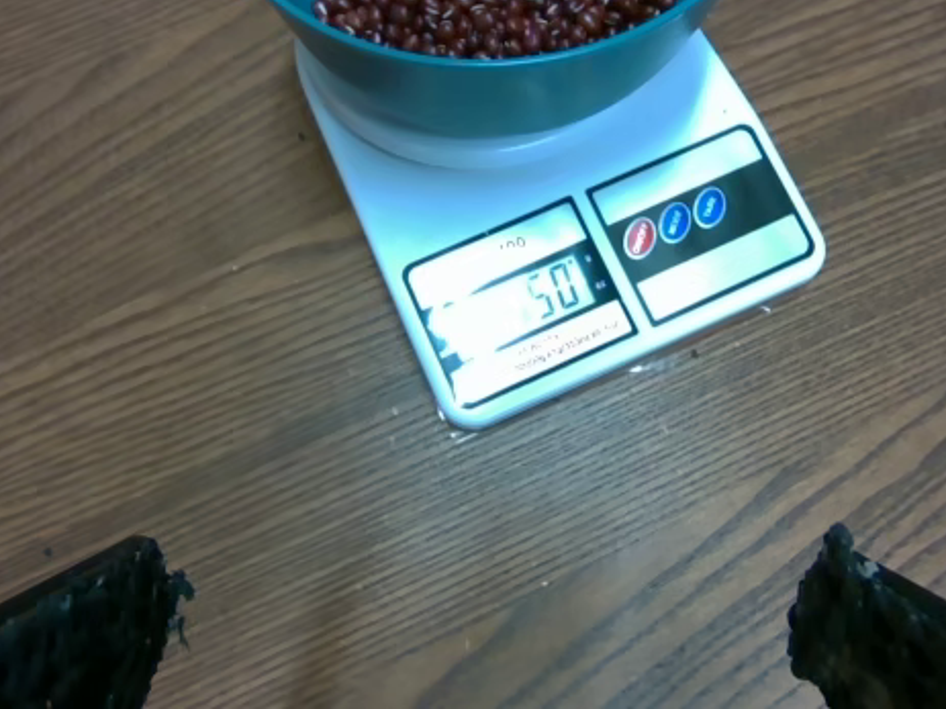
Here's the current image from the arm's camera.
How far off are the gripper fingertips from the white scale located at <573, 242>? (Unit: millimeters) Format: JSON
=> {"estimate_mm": 162}
